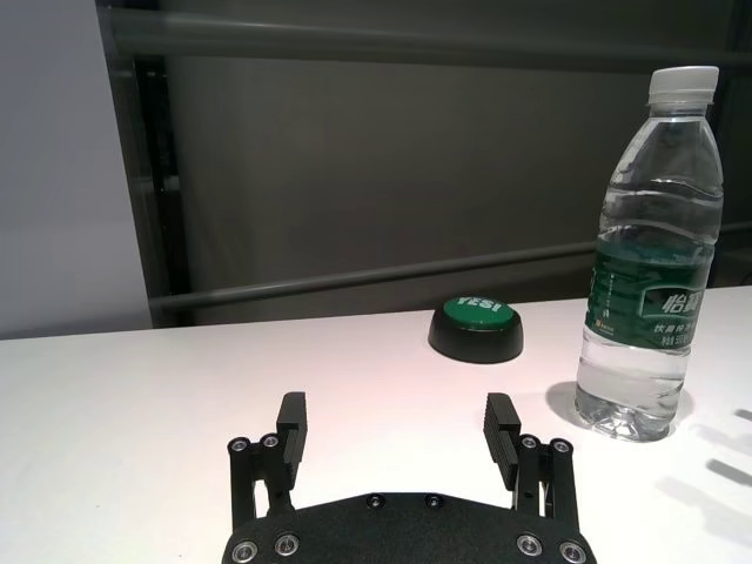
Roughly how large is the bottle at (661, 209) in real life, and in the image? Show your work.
True size ≈ 22.3 cm
Edge pixels: (620, 438), (688, 67)
Size in pixels = √((688 - 620)² + (438 - 67)²) = 377 px
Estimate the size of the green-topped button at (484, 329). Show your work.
True size ≈ 7.8 cm
Edge pixels: (430, 329), (521, 329)
Size in pixels = 521 - 430 = 91 px
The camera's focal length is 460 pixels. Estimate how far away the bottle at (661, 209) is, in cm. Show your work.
Depth = focal length · true size / size in pixels = 460 · 22.3 / 377 = 27.2 cm
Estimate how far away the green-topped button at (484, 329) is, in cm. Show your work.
Depth = focal length · true size / size in pixels = 460 · 7.8 / 91 = 39.4 cm
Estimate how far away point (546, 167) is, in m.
0.993
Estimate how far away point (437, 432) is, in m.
0.305
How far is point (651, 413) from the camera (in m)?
0.288
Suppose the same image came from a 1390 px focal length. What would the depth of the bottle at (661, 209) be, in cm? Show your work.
Depth = focal length · true size / size in pixels = 1390 · 22.3 / 377 = 82.2 cm
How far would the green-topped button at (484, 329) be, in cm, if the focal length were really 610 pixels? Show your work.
Depth = focal length · true size / size in pixels = 610 · 7.8 / 91 = 52.3 cm
